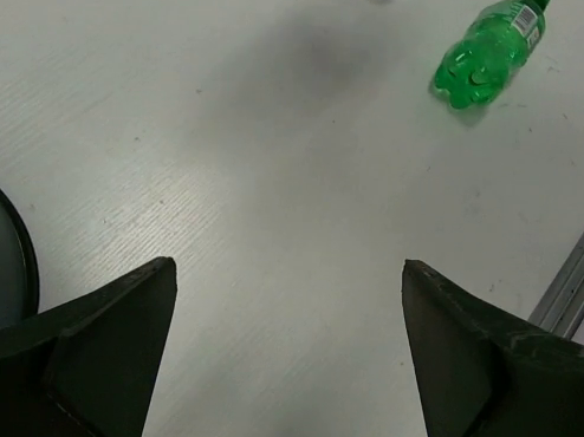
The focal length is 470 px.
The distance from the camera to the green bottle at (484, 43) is 40 centimetres.
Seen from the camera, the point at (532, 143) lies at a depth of 45 centimetres.
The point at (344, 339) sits 36 centimetres from the camera.
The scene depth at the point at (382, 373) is 36 centimetres.
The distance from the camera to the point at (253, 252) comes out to 36 centimetres.
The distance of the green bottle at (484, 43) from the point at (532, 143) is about 12 centimetres.
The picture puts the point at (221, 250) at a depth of 36 centimetres.
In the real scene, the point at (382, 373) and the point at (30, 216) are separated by 29 centimetres, point to point.
